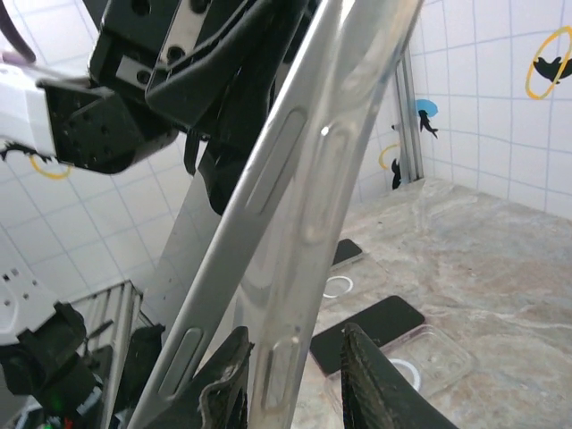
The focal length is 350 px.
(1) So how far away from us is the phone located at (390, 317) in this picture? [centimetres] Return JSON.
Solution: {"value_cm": 45.5}
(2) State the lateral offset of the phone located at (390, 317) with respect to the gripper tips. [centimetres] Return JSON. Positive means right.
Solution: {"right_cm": 12.6}
